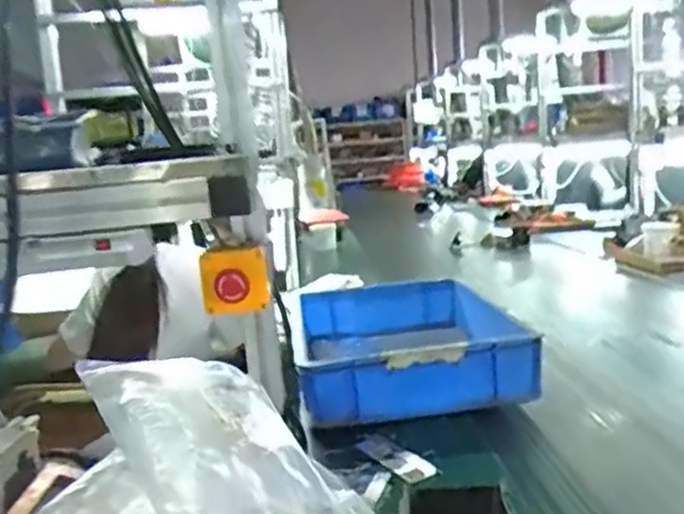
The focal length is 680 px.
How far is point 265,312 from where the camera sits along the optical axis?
767mm

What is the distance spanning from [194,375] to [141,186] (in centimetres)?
21.8

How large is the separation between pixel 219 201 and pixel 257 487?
0.269 metres

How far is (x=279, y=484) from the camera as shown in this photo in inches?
26.00

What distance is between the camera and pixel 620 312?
2496 millimetres

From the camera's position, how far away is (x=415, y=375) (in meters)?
1.152

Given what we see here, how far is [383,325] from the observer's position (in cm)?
171.5

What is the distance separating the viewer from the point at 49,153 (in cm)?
67.1

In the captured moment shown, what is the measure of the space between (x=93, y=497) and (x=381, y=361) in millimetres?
548

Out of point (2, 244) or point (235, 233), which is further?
point (235, 233)

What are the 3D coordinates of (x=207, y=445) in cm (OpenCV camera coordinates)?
(-12.7, 17.8, 64.0)

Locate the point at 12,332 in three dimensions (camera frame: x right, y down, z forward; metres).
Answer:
(-0.917, 0.210, 1.881)

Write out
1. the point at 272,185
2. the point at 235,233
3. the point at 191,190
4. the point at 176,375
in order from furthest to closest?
1. the point at 272,185
2. the point at 235,233
3. the point at 176,375
4. the point at 191,190

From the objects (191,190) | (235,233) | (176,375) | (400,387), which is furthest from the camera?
(400,387)

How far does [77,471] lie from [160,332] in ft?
2.741

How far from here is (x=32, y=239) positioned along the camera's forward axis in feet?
2.162

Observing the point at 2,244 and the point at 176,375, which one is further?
the point at 176,375

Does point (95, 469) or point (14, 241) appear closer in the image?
point (14, 241)

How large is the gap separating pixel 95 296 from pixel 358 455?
86.2 centimetres

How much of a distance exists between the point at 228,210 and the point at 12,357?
56.52 inches

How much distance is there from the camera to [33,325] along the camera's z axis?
2104 millimetres

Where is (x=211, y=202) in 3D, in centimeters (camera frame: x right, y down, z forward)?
(-12.4, -5.2, 64.4)

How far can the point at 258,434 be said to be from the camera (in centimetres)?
69.0
